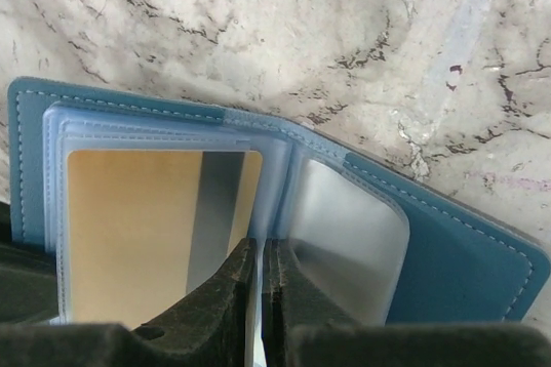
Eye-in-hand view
Q1. gripper axis vs the gold-tan card: inside 2 centimetres? Write 1 for yes and 0 for no.
A1. 0

